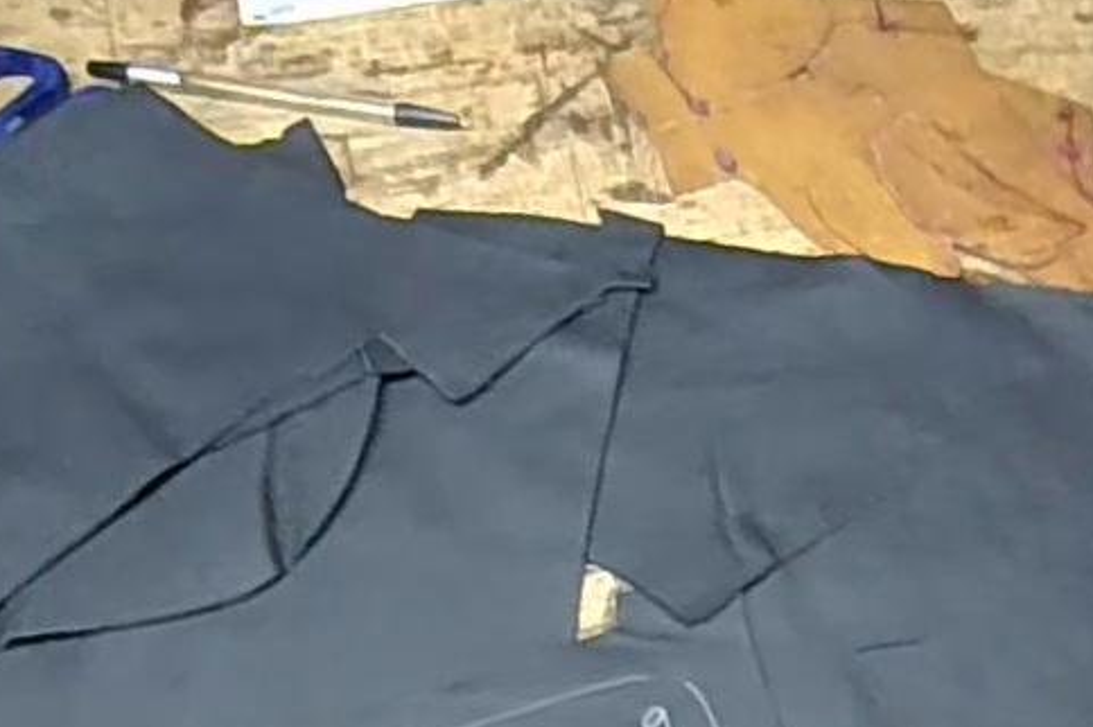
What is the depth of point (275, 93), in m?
0.499
